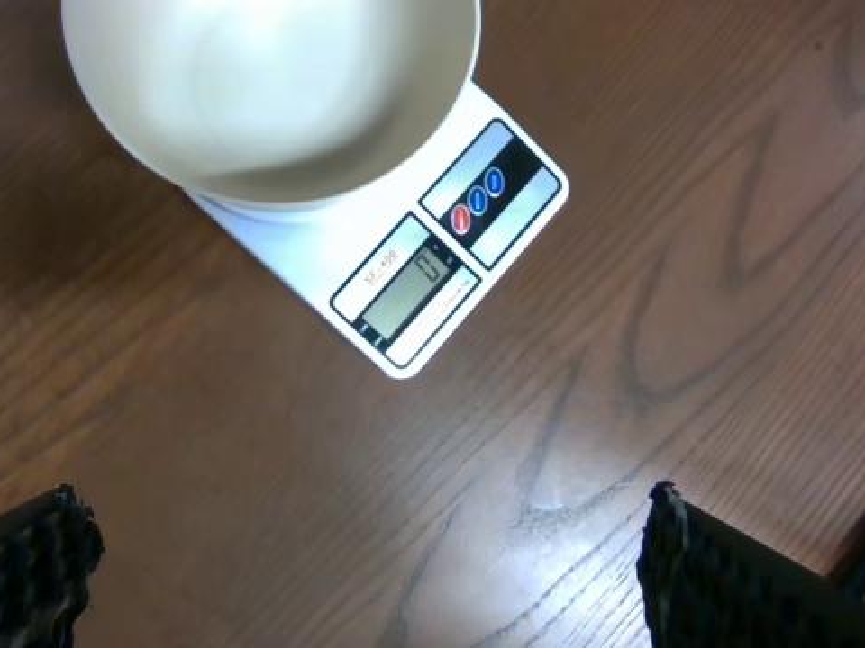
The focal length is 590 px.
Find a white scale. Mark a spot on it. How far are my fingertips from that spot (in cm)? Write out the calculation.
Where the fingertips would meet: at (366, 531), depth ≈ 9.5 cm
White scale: at (395, 254), depth ≈ 31.5 cm
Ahead = object depth − fingertip depth = 31.5 − 9.5 = 22.0 cm
Right of the fingertips ≈ 1.3 cm
Down from the fingertips ≈ -7.1 cm
Distance = √(ahead² + right² + down²) = √(22.0² + 1.3² + (-7.1)²) = 23.2 cm
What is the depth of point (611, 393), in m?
0.340
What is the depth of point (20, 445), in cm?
31.2
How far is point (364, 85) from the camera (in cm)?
29.9
